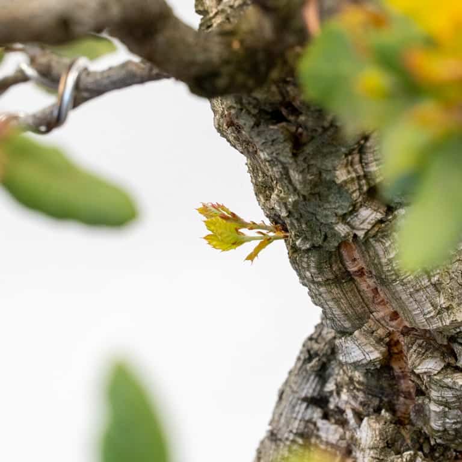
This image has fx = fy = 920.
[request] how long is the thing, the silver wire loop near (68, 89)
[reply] 1.7 cm
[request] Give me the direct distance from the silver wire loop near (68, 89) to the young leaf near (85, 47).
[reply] 2.9 cm
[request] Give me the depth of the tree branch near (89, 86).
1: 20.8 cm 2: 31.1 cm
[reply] 1
